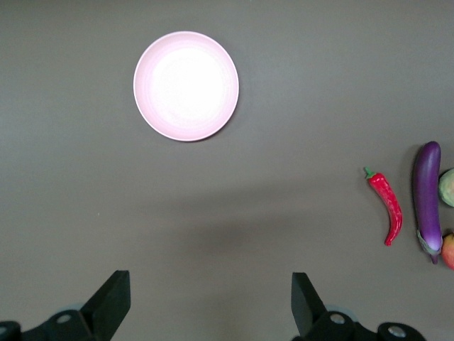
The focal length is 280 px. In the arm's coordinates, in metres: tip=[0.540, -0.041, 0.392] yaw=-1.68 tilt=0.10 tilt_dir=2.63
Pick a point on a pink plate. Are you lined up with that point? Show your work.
Pink plate: pixel (186, 87)
Going straight down, the gripper lands at: (231, 169)
Error right in the picture ≈ -0.083 m
Error up in the picture ≈ 0.164 m
Picture right, in the arm's axes = (cos(yaw), sin(yaw)) = (cos(-1.68), sin(-1.68)) = (-0.109, -0.994)
Picture up, in the arm's axes = (-sin(yaw), cos(yaw)) = (0.994, -0.109)
Move = error right × picture right + error up × picture up = -0.083 × (-0.109, -0.994) + 0.164 × (0.994, -0.109) = (0.172, 0.065) m
New position = tip + move = (0.540, -0.041) + (0.172, 0.065) = (0.712, 0.024) m
Length of the move = √(0.172² + 0.065²) = 0.184 m
Lined up (within 0.02 m)? 0.184 ≥ 0.02, so no
